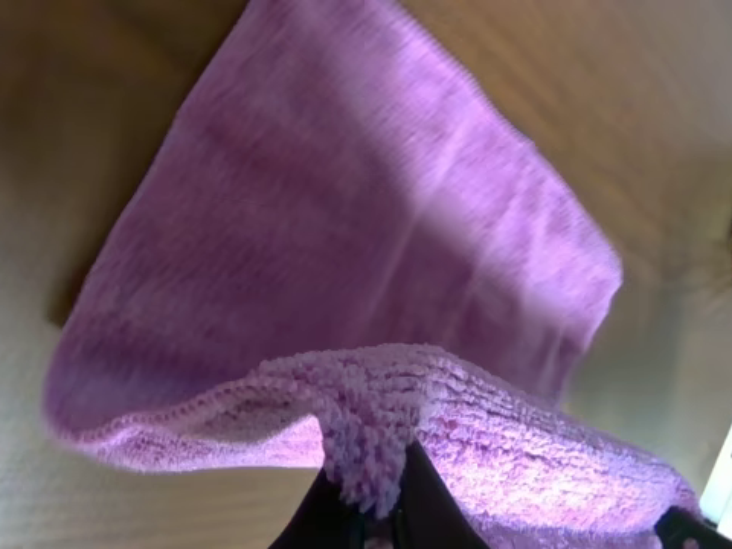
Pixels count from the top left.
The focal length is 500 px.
The depth of pixel (644, 35) is 281 mm.
In this image, the depth of pixel (354, 205) is roughly 183 mm.
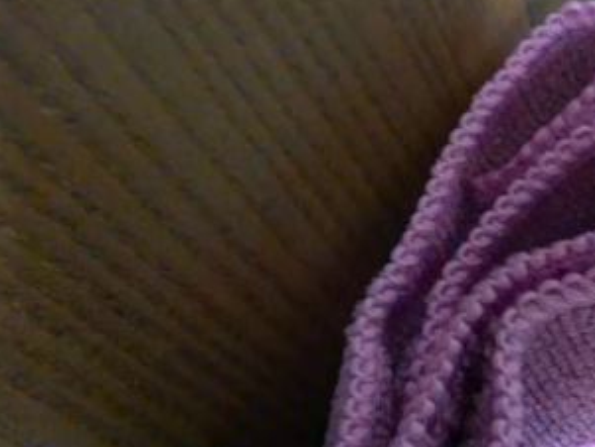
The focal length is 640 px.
The depth of pixel (226, 309) is 89 mm.
In this image, the depth of pixel (281, 123) is roughly 85 mm.
